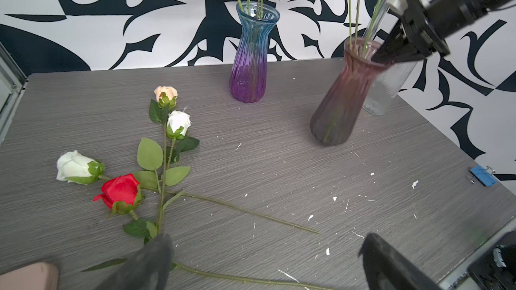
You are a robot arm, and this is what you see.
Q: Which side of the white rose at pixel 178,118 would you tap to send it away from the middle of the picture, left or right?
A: right
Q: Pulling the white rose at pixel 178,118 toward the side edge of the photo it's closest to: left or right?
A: left
